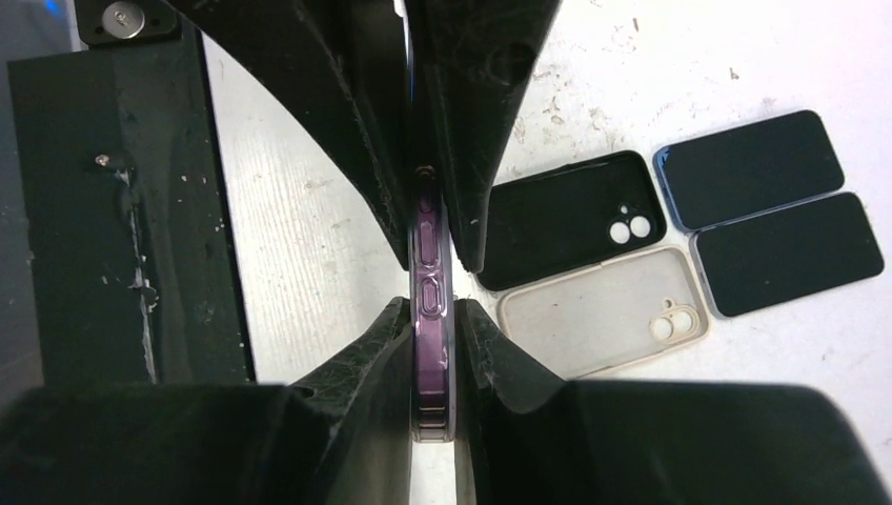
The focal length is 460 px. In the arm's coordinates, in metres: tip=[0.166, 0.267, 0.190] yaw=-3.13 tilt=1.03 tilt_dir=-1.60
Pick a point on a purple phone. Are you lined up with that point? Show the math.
Purple phone: at (428, 241)
Going straight down, the gripper lands at: (433, 307)
Offset right in the image ~ -0.003 m
Offset up in the image ~ 0.015 m
Image right, in the arm's axes = (cos(yaw), sin(yaw)) = (cos(-3.13), sin(-3.13)) = (-1.000, -0.012)
Image up, in the arm's axes = (-sin(yaw), cos(yaw)) = (0.012, -1.000)
Move = offset right * image right + offset up * image up = -0.003 * (-1.000, -0.012) + 0.015 * (0.012, -1.000) = (0.003, -0.015) m
Target = tip + move = (0.166, 0.267) + (0.003, -0.015) = (0.169, 0.252) m
Distance to move = sqrt(0.003**2 + (-0.015)**2) = 0.015 m
Lined up (within 0.02 m)? 0.015 < 0.02, so yes
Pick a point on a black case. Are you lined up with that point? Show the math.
Black case: at (555, 213)
Going straight down, the gripper lands at: (433, 307)
Offset right in the image ~ 0.101 m
Offset up in the image ~ 0.078 m
Image right, in the arm's axes = (cos(yaw), sin(yaw)) = (cos(-3.13), sin(-3.13)) = (-1.000, -0.012)
Image up, in the arm's axes = (-sin(yaw), cos(yaw)) = (0.012, -1.000)
Move = offset right * image right + offset up * image up = 0.101 * (-1.000, -0.012) + 0.078 * (0.012, -1.000) = (-0.100, -0.079) m
Target = tip + move = (0.166, 0.267) + (-0.100, -0.079) = (0.066, 0.188) m
Distance to move = sqrt((-0.100)**2 + (-0.079)**2) = 0.127 m
Lined up (within 0.02 m)? 0.127 >= 0.02, so no
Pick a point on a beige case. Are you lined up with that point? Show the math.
Beige case: at (614, 312)
Going straight down, the gripper lands at: (433, 307)
Offset right in the image ~ 0.145 m
Offset up in the image ~ 0.003 m
Image right, in the arm's axes = (cos(yaw), sin(yaw)) = (cos(-3.13), sin(-3.13)) = (-1.000, -0.012)
Image up, in the arm's axes = (-sin(yaw), cos(yaw)) = (0.012, -1.000)
Move = offset right * image right + offset up * image up = 0.145 * (-1.000, -0.012) + 0.003 * (0.012, -1.000) = (-0.145, -0.005) m
Target = tip + move = (0.166, 0.267) + (-0.145, -0.005) = (0.021, 0.262) m
Distance to move = sqrt((-0.145)**2 + (-0.005)**2) = 0.145 m
Lined up (within 0.02 m)? 0.145 >= 0.02, so no
